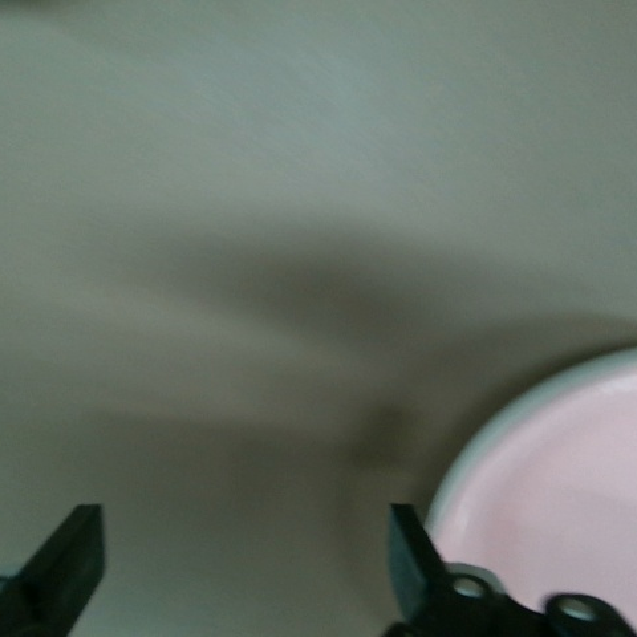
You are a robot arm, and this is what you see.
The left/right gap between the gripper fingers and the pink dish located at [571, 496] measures 5 in to the right.
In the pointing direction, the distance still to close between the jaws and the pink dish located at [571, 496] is 2 in.
